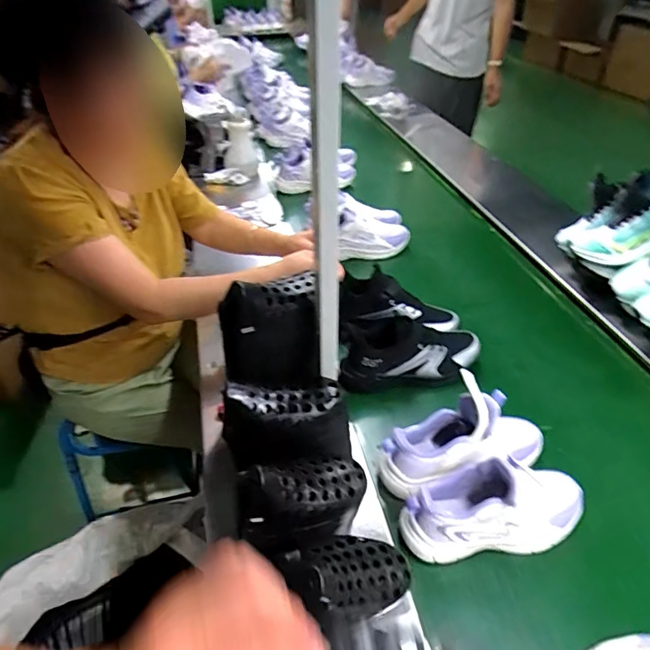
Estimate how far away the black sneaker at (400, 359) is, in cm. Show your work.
Opposite edges: (340, 362), (480, 347)
Actual size across the line of sight ≈ 25.1 cm
Size in the image = √((480 - 340)² + (362 - 347)²) = 141 px
Focal length ≈ 480 px
Depth = focal length × actual size / size in the image = 480 × 25.1 / 141 = 85.4 cm
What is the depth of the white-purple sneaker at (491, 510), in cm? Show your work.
Opposite edges: (398, 518), (583, 498)
Actual size across the line of sight ≈ 23.9 cm
Size in the image = √((583 - 398)² + (518 - 498)²) = 186 px
Depth = focal length × actual size / size in the image = 480 × 23.9 / 186 = 61.7 cm
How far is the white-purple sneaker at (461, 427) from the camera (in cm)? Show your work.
Opposite edges: (393, 495), (504, 394)
Actual size across the line of sight ≈ 21.8 cm
Size in the image = √((504 - 393)² + (495 - 394)²) = 150 px
Depth = focal length × actual size / size in the image = 480 × 21.8 / 150 = 69.8 cm
